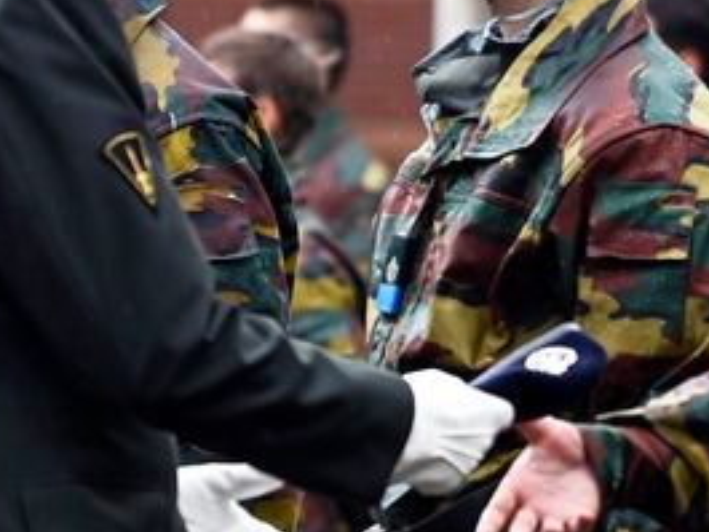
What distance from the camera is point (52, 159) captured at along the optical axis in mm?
10109

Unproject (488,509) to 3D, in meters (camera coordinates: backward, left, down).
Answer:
(-11.74, -0.19, 0.34)

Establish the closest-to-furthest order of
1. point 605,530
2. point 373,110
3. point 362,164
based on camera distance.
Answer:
point 605,530 < point 362,164 < point 373,110

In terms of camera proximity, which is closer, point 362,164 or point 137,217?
point 137,217

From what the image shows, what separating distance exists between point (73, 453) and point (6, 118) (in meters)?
0.46

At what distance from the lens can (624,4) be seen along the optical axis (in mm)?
13608

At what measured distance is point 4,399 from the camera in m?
10.2

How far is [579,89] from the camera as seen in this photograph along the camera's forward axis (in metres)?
13.3

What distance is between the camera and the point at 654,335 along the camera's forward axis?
1291cm

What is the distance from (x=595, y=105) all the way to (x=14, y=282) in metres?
3.15

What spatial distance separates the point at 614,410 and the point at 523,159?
18.1 inches

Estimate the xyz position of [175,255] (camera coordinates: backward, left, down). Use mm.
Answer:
(-10327, 223, -13)

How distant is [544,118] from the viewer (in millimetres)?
13214

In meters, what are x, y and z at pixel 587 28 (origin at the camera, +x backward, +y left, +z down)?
(-13.49, -0.38, -0.39)

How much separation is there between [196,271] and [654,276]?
8.55 ft

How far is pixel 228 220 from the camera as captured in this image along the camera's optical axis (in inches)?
539

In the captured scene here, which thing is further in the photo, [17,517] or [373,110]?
[373,110]

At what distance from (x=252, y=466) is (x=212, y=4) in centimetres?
3343

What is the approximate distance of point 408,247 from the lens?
13524 mm

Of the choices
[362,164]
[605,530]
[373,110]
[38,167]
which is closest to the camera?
[38,167]

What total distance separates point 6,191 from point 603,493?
1937mm

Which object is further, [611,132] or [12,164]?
[611,132]

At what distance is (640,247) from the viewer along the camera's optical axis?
1292 centimetres
